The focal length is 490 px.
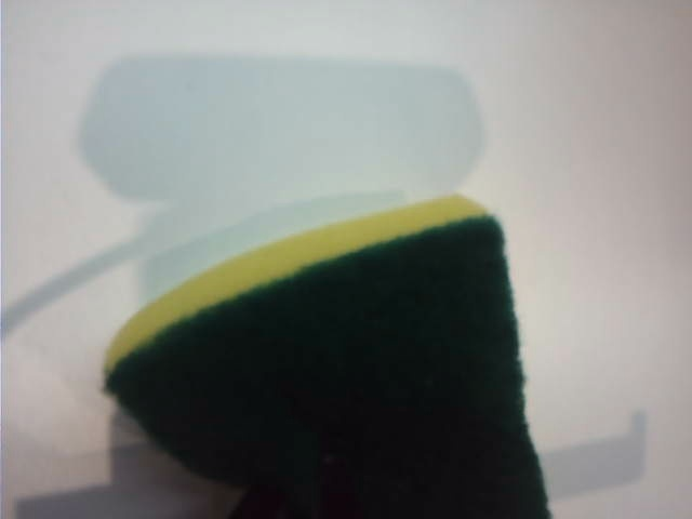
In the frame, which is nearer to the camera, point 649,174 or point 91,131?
point 91,131

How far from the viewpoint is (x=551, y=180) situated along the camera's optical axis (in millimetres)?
119

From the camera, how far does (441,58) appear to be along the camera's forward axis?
0.11 m

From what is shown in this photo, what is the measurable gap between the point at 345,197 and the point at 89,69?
5.3 centimetres

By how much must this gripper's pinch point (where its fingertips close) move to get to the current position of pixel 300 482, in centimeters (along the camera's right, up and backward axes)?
(0.0, 0.0, 1.0)

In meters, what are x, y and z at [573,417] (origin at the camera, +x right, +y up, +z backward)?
(0.055, -0.040, -0.125)

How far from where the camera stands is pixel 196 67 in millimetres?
94

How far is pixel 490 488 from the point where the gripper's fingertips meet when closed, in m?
0.04

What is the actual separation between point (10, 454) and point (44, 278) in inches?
1.31

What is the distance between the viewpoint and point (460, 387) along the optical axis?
0.09 meters

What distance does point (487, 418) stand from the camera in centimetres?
9.7

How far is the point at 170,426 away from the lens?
8.4 centimetres

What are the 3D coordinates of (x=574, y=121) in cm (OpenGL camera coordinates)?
(5.3, 3.4, -11.9)

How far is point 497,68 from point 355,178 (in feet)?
0.14

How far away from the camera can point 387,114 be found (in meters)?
0.11

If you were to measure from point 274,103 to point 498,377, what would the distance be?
0.07 metres

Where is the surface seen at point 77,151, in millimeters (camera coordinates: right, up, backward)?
(-51, 20, -90)

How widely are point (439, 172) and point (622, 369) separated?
7.2 centimetres

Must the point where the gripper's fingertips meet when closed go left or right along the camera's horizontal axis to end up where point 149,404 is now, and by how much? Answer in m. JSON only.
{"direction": "left", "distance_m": 0.025}

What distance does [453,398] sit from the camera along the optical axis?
9.3cm

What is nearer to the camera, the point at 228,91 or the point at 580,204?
the point at 228,91

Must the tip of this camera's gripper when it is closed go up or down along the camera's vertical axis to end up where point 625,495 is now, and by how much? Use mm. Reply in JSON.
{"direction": "down", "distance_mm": 25}

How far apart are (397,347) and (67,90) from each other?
75 millimetres

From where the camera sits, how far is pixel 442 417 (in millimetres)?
92
